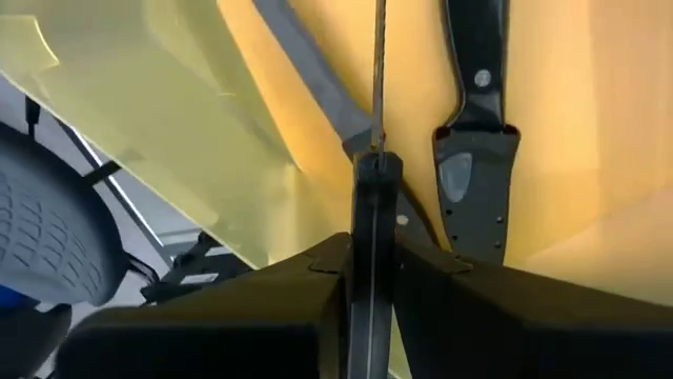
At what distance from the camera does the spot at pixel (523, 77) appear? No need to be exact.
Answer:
13 cm or so.
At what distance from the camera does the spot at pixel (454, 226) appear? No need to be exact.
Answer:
17 cm or so.
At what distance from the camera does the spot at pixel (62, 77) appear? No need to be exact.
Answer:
13 cm or so.
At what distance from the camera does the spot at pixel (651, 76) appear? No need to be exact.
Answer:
12 cm or so.
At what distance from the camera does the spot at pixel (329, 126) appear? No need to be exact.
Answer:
17 cm or so.
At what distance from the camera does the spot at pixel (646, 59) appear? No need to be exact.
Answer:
12 cm or so.
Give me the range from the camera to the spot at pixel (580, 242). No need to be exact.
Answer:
16 cm from the camera.
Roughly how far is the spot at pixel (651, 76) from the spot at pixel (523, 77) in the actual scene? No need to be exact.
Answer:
Roughly 4 cm in a straight line.
